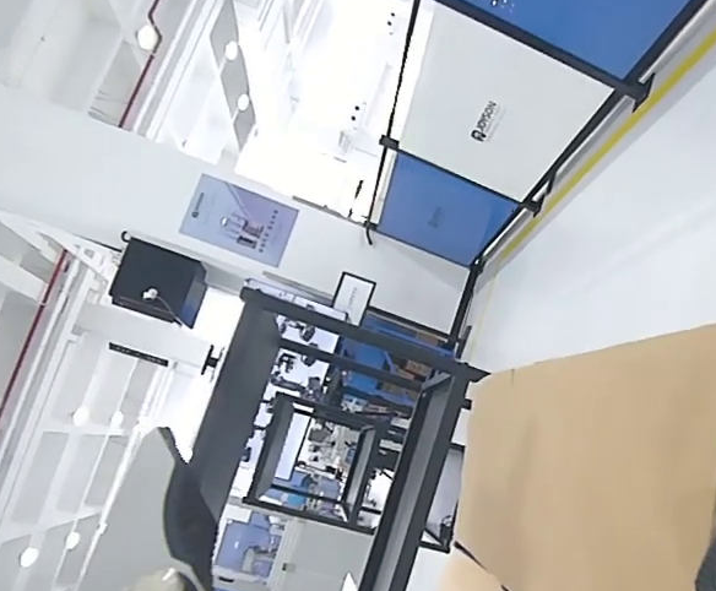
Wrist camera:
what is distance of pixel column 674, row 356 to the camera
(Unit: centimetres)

17.2 cm

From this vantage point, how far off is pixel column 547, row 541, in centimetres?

23.8 cm

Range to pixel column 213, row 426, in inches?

36.2 in

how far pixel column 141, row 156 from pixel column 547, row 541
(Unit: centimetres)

420.3 cm

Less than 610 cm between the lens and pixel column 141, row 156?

Yes

